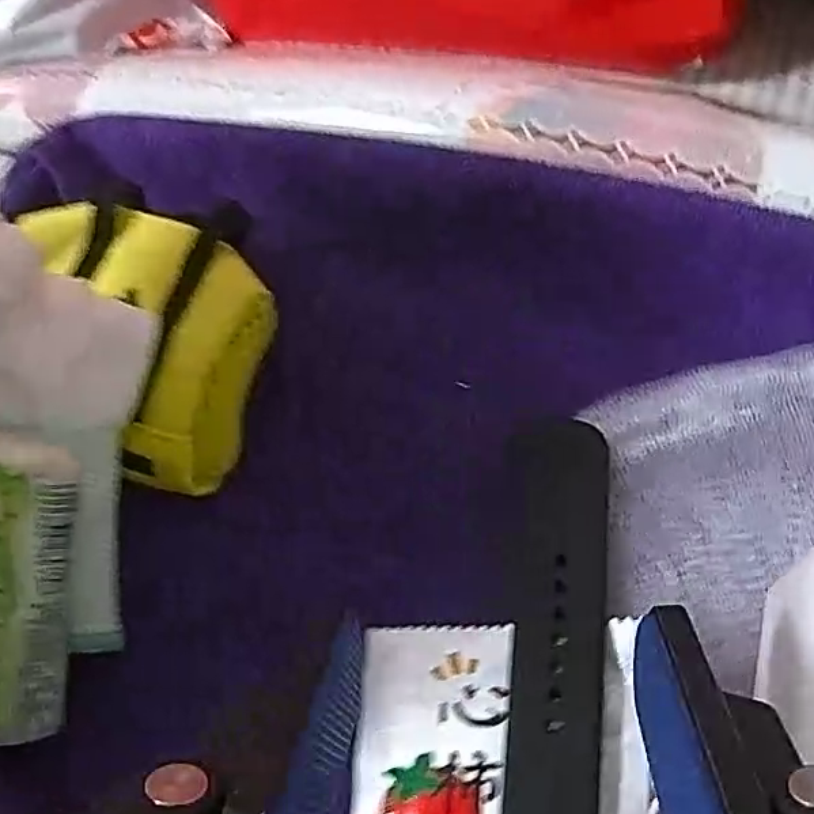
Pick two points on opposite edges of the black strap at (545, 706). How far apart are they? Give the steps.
Physical span ≈ 2.0 cm
Opposite edges: (510, 705), (602, 710)
Span in the image = √((602 − 510)² + (710 − 705)²) = 92 px
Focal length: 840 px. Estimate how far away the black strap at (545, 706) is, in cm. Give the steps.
Distance from the camera = focal length × physical span ÷ span in the image = 840 × 2.0 ÷ 92 = 18.3 cm
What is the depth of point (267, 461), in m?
0.22
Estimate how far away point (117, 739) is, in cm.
18.1
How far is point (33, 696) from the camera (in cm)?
16.9
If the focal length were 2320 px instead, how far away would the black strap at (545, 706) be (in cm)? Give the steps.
Distance from the camera = focal length × physical span ÷ span in the image = 2320 × 2.0 ÷ 92 = 50.4 cm
